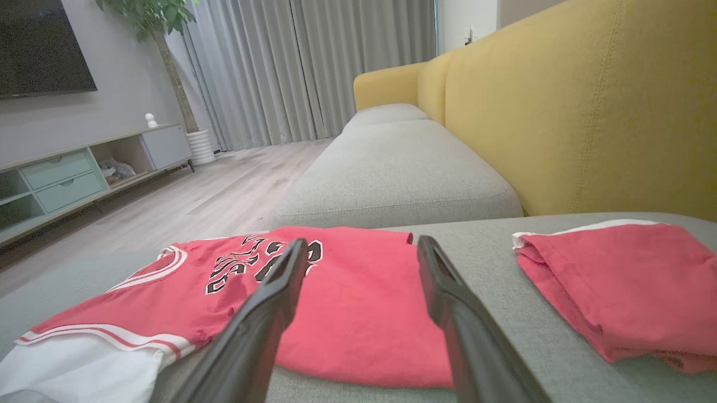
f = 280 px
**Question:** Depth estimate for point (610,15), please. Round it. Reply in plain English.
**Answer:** The camera is 0.4 meters from point (610,15).

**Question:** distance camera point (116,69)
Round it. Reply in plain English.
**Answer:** It's about 2.3 meters away.

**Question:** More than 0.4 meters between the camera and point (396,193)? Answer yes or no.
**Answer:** Yes

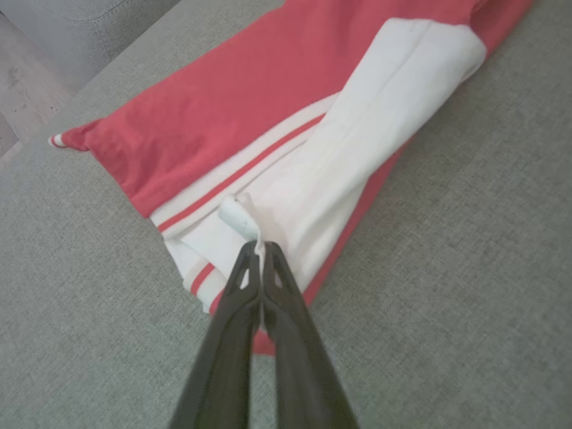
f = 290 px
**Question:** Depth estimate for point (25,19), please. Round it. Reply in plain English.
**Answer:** The camera is 0.5 meters from point (25,19).

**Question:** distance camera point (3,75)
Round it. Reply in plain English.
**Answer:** It's about 1.0 meters away.

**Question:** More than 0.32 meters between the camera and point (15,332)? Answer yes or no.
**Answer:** No

